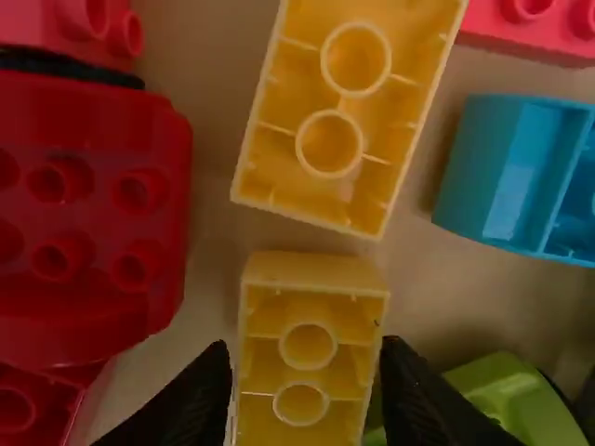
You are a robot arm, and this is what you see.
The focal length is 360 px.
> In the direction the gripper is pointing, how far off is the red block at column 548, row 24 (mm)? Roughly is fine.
Roughly 21mm
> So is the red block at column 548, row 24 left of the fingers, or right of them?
Right
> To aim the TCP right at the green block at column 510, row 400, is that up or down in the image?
Down
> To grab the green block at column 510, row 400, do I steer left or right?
Right
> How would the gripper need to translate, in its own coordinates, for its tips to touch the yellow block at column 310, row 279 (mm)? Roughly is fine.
1mm to the right, 26mm up, 1mm back
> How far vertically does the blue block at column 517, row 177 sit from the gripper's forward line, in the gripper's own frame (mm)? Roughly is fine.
48mm up
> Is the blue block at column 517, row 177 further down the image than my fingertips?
No
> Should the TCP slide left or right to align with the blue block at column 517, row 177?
Right
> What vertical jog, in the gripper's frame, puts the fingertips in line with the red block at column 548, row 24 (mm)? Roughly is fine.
78mm up
